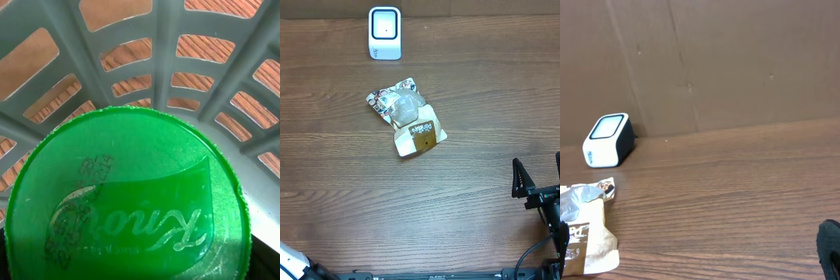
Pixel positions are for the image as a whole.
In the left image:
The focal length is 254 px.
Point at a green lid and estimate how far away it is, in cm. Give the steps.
Location: (125, 194)
Endpoints: (12, 193), (242, 193)
Apparent size = 242 − 12 = 230 px
Actual size ≈ 6.0 cm
Distance = focal length × actual size ÷ apparent size = 254 × 6.0 ÷ 230 = 6.6 cm
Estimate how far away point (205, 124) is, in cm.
14.0
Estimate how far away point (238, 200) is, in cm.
6.5
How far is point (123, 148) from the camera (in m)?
0.068
